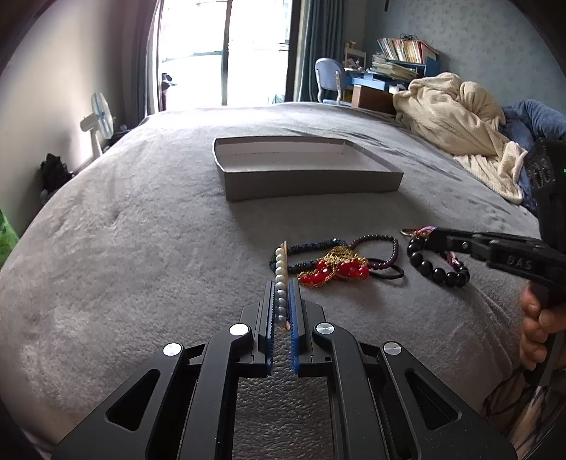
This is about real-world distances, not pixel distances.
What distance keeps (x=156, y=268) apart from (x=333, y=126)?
2.475ft

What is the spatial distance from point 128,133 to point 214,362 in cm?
86.0

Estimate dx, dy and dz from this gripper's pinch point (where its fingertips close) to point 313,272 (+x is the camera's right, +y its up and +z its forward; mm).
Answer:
(24, 5, 35)

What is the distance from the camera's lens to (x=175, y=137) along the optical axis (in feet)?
1.65

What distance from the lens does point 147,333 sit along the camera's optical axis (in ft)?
0.36

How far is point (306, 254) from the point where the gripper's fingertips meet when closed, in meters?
0.07

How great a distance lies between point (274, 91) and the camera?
2.37 metres

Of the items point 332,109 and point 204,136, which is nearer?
point 204,136

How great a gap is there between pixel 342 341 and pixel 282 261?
0.07 metres

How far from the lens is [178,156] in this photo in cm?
38.7

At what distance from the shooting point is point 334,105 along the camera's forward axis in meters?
1.10

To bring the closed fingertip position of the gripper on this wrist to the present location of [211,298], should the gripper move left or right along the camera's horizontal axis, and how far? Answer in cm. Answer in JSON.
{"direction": "left", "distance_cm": 5.0}

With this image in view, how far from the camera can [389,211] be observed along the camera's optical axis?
281mm

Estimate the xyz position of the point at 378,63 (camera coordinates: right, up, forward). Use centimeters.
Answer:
(69.0, 123.9, 110.5)

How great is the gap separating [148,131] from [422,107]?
1.33 meters

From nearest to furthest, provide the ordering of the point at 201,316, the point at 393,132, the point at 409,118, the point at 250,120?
the point at 201,316 → the point at 250,120 → the point at 393,132 → the point at 409,118

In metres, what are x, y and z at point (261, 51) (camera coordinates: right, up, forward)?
(-0.266, 2.247, 1.980)

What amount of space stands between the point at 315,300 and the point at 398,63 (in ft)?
7.19

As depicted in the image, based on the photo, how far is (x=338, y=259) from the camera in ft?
0.55

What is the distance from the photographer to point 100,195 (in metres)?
0.25

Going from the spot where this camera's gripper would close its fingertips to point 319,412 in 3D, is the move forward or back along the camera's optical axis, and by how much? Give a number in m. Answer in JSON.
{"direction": "back", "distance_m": 0.042}

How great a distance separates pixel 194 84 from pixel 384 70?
7.794 ft

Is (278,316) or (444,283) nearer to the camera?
(278,316)

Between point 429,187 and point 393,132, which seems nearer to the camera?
point 429,187

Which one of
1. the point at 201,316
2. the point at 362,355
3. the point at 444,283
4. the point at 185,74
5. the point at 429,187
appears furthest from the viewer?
the point at 185,74

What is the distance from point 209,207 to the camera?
9.60 inches

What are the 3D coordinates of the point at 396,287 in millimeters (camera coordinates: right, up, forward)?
(92, -43, 157)
